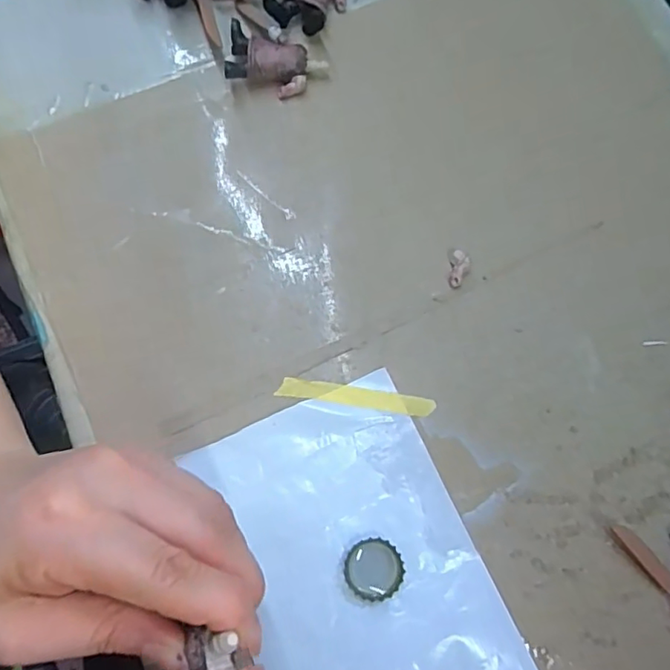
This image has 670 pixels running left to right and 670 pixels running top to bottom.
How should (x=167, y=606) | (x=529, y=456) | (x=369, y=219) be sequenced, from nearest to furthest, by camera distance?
(x=167, y=606) < (x=529, y=456) < (x=369, y=219)

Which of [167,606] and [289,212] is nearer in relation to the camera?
[167,606]

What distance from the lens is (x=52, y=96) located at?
0.34 meters

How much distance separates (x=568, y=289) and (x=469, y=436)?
10.2 cm

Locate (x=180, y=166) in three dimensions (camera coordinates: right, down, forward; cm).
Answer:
(-9.1, -10.0, 32.7)

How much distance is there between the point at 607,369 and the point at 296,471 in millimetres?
176

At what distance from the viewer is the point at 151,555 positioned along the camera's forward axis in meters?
0.17

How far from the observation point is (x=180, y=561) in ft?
0.59

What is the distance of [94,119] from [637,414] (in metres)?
0.35

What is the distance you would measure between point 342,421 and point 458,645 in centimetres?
12.1

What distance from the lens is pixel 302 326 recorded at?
0.30m

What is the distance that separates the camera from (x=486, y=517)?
0.28 m

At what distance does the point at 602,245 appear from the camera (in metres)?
0.32

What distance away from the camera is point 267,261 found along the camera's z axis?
314 millimetres

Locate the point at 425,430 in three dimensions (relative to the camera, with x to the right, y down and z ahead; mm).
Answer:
(48, 50, 292)

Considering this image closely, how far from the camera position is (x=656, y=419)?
0.29 meters

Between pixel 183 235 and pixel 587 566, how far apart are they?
276 mm

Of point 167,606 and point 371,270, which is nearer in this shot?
point 167,606

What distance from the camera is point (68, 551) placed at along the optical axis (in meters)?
0.17

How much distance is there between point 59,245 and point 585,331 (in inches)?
11.78

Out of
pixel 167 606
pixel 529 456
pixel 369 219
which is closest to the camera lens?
pixel 167 606

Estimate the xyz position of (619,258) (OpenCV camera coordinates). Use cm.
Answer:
(16.3, -4.4, 31.8)

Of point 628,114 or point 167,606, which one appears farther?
point 628,114
